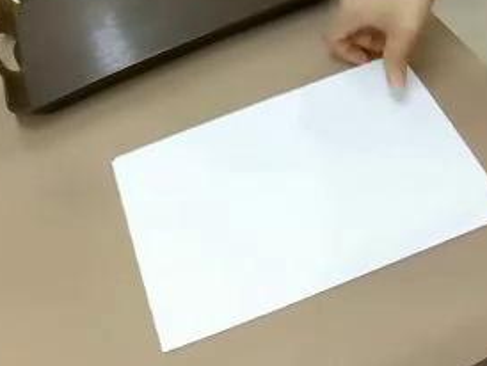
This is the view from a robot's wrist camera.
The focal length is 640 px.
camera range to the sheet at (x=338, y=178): 54 centimetres
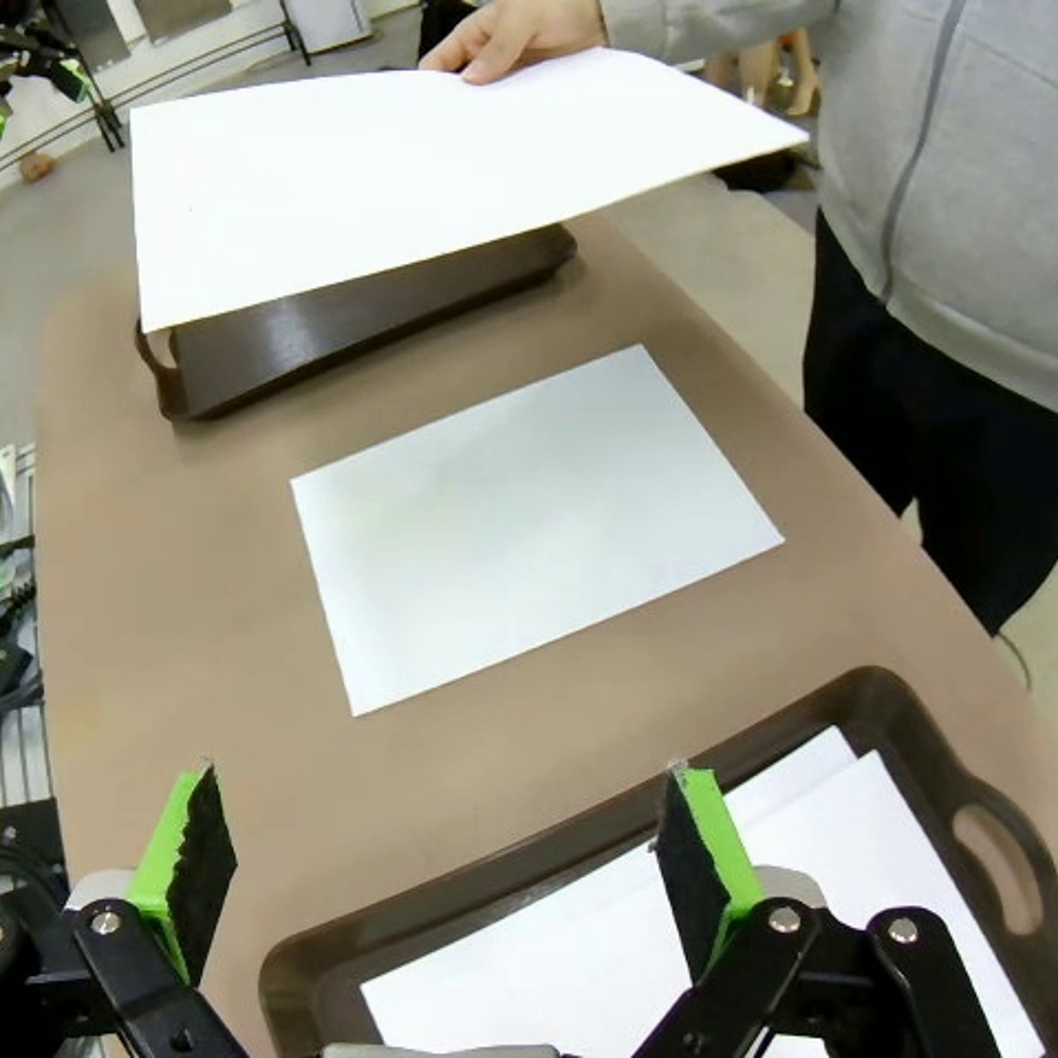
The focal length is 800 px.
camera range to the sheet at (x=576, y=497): 54 centimetres
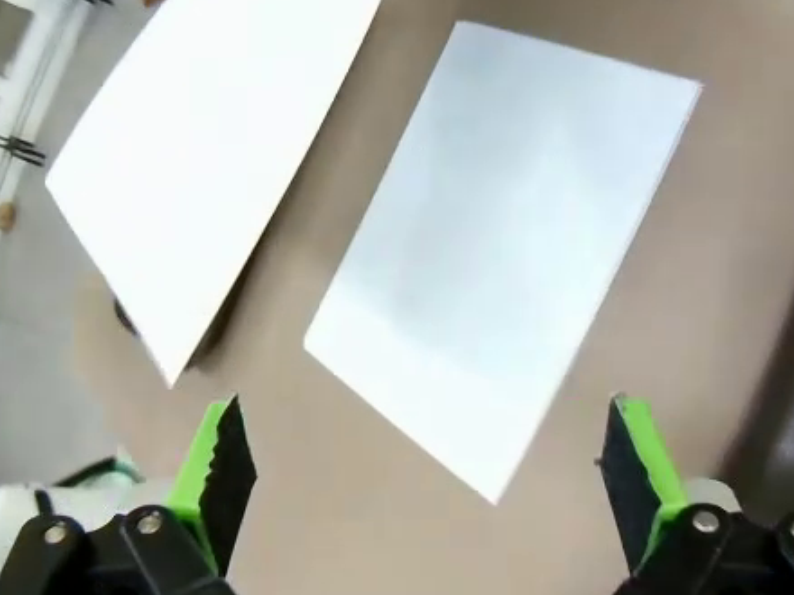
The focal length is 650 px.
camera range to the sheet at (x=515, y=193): 44 centimetres
